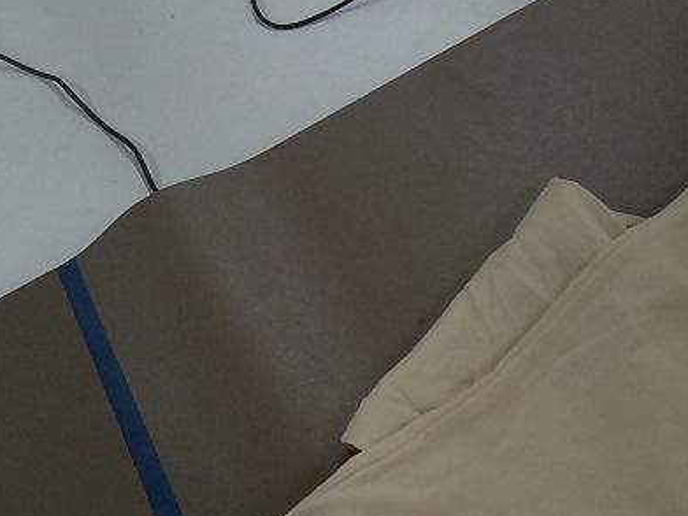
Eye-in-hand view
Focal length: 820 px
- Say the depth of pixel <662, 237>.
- around 0.320m
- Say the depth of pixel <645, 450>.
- around 0.279m
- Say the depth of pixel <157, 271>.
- around 0.356m
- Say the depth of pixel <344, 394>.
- around 0.310m
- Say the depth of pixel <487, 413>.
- around 0.295m
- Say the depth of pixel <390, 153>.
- around 0.367m
